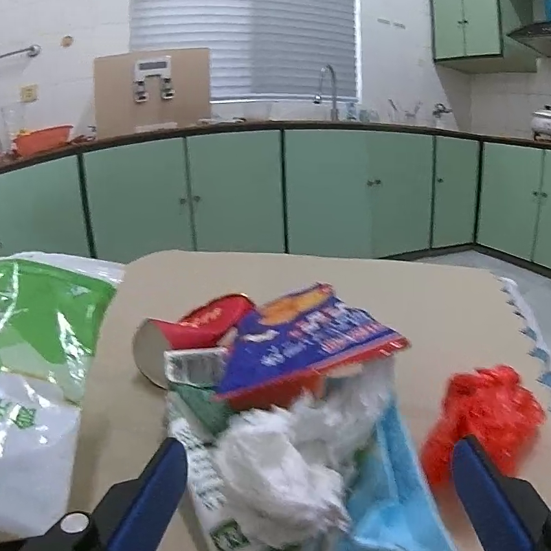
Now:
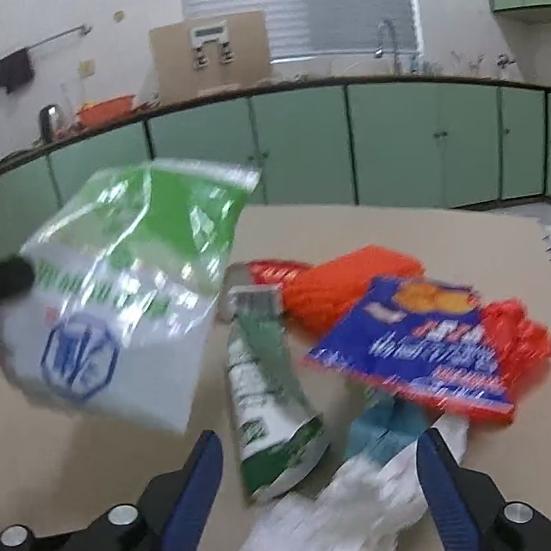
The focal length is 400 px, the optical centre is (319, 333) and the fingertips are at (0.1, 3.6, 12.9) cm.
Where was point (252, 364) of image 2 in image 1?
[203, 451]
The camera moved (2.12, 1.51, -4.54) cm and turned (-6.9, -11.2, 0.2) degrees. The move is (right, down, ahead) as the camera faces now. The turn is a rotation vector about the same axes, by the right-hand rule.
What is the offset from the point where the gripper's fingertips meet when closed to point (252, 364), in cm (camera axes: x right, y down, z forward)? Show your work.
Match in image 1: (203, 451)
Lens distortion: too large to triangulate
Depth by eye ≈ 23.9 cm
Right of the camera = (x − centre x) × depth ÷ focal length = (252 − 319) × 23.9 ÷ 400 = -4.0 cm
Down from the camera = (y − centre y) × depth ÷ focal length = (364 − 333) × 23.9 ÷ 400 = 1.9 cm
Offset = (right, down, depth) − fingertips = (-4.0, 1.9, 23.9) − (0.1, 3.6, 12.9) = (-4.1, -1.7, 11.0) cm
Between the fingers? no
